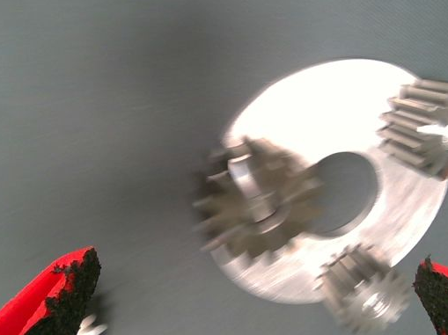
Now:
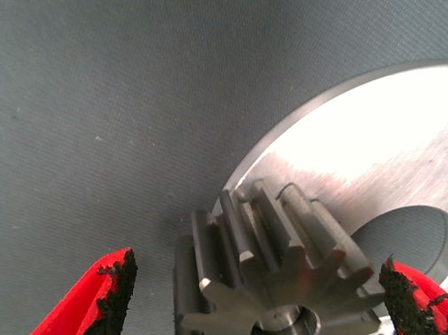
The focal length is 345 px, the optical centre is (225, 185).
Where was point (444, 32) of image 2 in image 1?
[353, 42]
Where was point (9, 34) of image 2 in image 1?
[82, 40]
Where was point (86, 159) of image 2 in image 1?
[124, 123]
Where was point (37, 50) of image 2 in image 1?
[98, 50]
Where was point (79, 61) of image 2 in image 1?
[124, 57]
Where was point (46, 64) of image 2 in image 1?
[103, 59]
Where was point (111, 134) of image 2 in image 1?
[141, 106]
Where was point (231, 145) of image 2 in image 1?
[220, 114]
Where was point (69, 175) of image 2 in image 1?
[111, 134]
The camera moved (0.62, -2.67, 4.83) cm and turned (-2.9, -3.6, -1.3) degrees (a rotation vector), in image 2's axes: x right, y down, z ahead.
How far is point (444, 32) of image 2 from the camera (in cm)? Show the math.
Match in image 1: (353, 42)
Lens distortion: small
Without the rotation = (353, 42) rotated by (2.9, 3.6, 1.3) degrees = (385, 20)
Shift in x = 385 - 444 = -59 px
Pixels from centre = 385 - 225 = 160 px
Depth = (focal length × move right - pixels from centre × move ahead) / shift = (345 × 0.62 - 160 × 4.83) / (-59) = (213.9 - 772.8) / (-59) = -558.9 / (-59) = 9.5 cm
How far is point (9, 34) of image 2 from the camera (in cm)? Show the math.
Match in image 1: (82, 40)
Lens distortion: small
Without the rotation = (82, 40) rotated by (2.9, 3.6, 1.3) degrees = (107, 20)
Shift in x = 107 - 9 = 98 px
Pixels from centre = 107 - 225 = -118 px
Depth = (focal length × move right - pixels from centre × move ahead) / shift = (345 × 0.62 - (-118) × 4.83) / 98 = (213.9 - (-569.94)) / 98 = 783.84 / 98 = 8.0 cm
